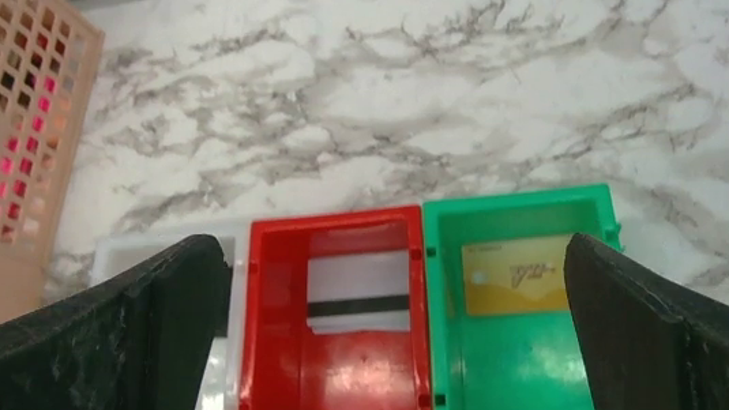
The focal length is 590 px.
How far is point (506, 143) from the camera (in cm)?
48.2
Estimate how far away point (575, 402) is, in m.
0.393
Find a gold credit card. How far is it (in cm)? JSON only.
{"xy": [515, 278], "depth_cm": 43.0}
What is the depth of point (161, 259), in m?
0.121
